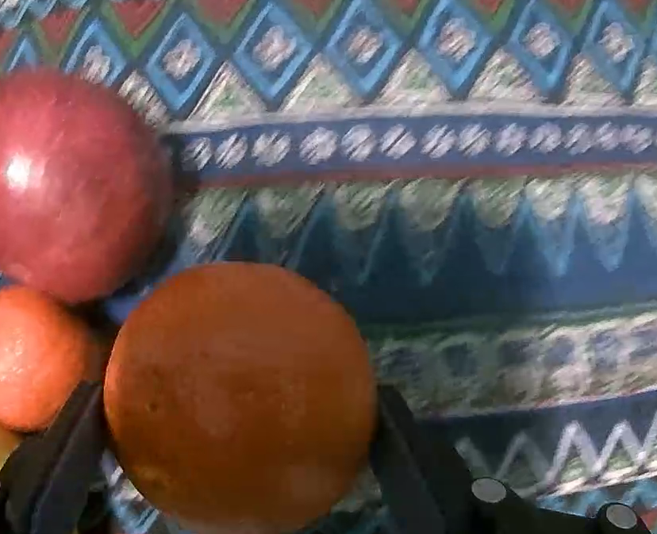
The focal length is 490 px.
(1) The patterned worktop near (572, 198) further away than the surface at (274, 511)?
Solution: Yes
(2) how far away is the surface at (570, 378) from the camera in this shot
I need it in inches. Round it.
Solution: Roughly 6 in.
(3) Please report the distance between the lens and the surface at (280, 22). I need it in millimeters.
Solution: That's 173 mm.
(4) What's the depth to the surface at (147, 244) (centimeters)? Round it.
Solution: Somewhere near 13 cm.
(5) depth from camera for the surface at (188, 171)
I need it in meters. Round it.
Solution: Approximately 0.17 m.
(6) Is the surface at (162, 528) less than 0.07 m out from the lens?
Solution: No
